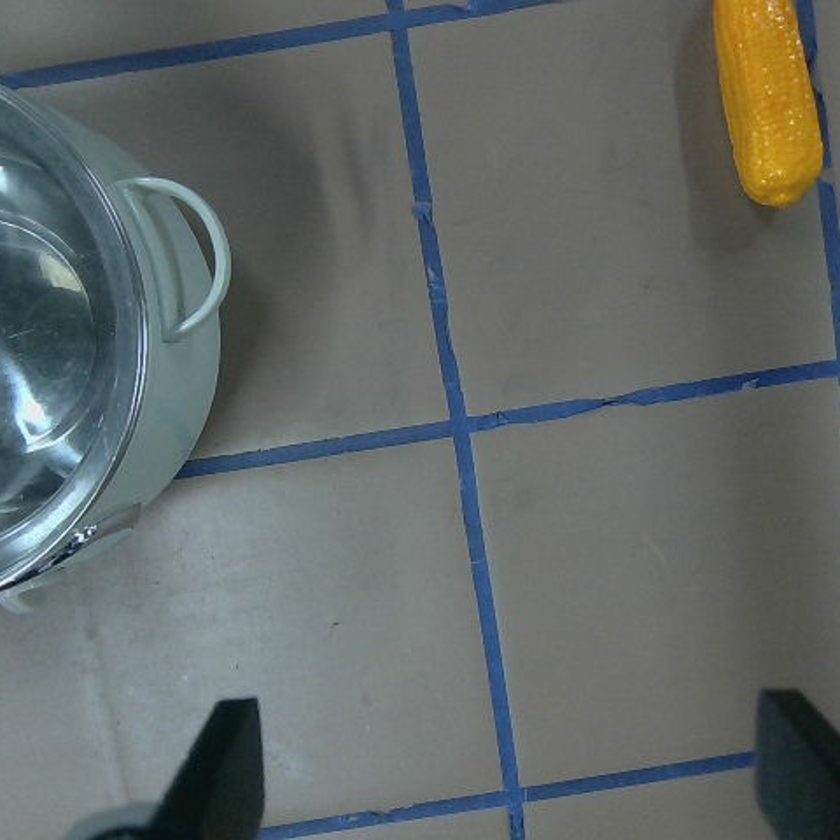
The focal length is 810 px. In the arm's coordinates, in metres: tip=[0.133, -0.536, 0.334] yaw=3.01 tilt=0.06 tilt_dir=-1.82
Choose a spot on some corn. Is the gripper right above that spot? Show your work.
Corn: at (763, 74)
Where the gripper would land: (461, 496)
Offset right in the image ~ 0.166 m
Offset up in the image ~ 0.233 m
Image right, in the arm's axes = (cos(yaw), sin(yaw)) = (cos(3.01), sin(3.01)) = (-0.991, 0.131)
Image up, in the arm's axes = (-sin(yaw), cos(yaw)) = (-0.131, -0.991)
Move = offset right * image right + offset up * image up = 0.166 * (-0.991, 0.131) + 0.233 * (-0.131, -0.991) = (-0.195, -0.209) m
New position = tip + move = (0.133, -0.536) + (-0.195, -0.209) = (-0.062, -0.745) m
Length of the move = sqrt((-0.195)**2 + (-0.209)**2) = 0.286 m
Lined up (within 0.02 m)? 0.286 >= 0.02, so no
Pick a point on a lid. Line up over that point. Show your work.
Lid: at (9, 275)
Where the gripper would land: (461, 496)
Offset right in the image ~ -0.242 m
Offset up in the image ~ 0.131 m
Image right, in the arm's axes = (cos(yaw), sin(yaw)) = (cos(3.01), sin(3.01)) = (-0.991, 0.131)
Image up, in the arm's axes = (-sin(yaw), cos(yaw)) = (-0.131, -0.991)
Move = offset right * image right + offset up * image up = -0.242 * (-0.991, 0.131) + 0.131 * (-0.131, -0.991) = (0.223, -0.162) m
New position = tip + move = (0.133, -0.536) + (0.223, -0.162) = (0.356, -0.698) m
Length of the move = sqrt(0.223**2 + (-0.162)**2) = 0.276 m
Lined up already (within 0.02 m)? 0.276 >= 0.02, so no
